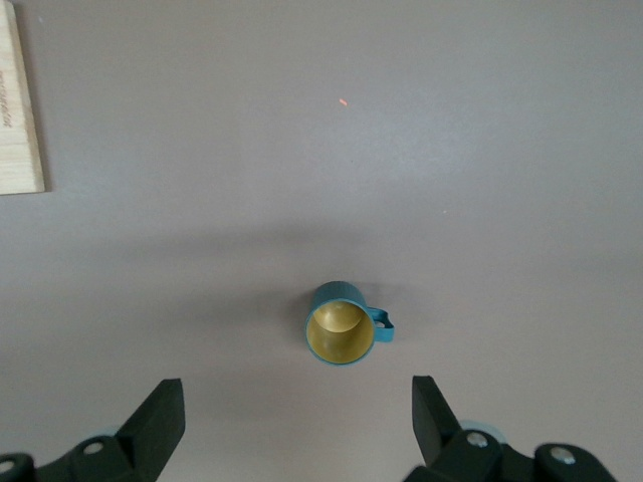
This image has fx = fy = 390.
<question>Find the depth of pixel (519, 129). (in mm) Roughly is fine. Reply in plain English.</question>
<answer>The camera is 493 mm from pixel (519, 129).</answer>
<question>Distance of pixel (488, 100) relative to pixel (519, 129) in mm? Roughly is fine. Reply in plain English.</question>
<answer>approx 54 mm</answer>
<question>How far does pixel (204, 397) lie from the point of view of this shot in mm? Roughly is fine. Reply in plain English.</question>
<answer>Close to 565 mm.</answer>
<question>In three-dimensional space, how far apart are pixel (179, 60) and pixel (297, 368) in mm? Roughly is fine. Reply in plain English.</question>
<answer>Roughly 443 mm.</answer>
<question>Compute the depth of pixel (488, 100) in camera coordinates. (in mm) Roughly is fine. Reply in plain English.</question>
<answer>Roughly 490 mm.</answer>
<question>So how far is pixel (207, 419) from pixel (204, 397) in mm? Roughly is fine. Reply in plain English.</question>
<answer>About 35 mm apart.</answer>
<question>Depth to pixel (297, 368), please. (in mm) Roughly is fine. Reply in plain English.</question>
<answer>About 554 mm from the camera.</answer>
